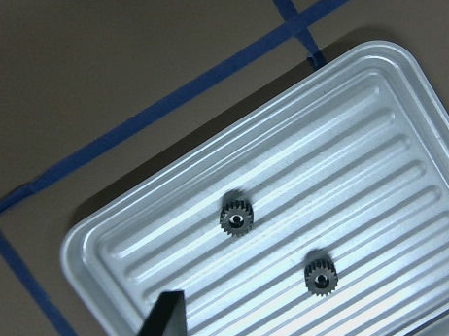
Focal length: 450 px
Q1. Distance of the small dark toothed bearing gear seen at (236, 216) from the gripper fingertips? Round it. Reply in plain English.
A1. Distance from the fingertips to the small dark toothed bearing gear seen at (236, 216): 14 centimeters.

